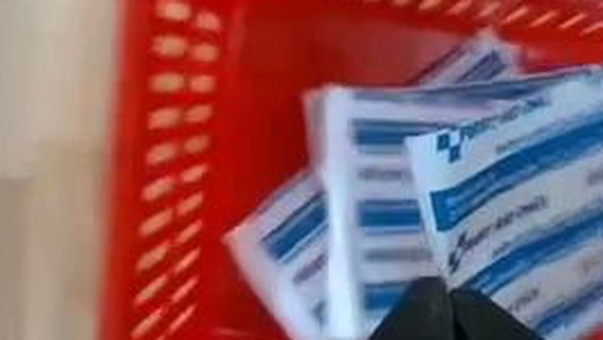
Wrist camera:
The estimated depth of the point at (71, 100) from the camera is 188 mm.
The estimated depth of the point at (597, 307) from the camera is 164 mm.
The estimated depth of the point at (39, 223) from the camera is 191 mm.
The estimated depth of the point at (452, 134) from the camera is 156 mm.
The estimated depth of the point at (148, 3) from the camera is 131 mm.
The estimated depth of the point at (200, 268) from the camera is 183 mm.
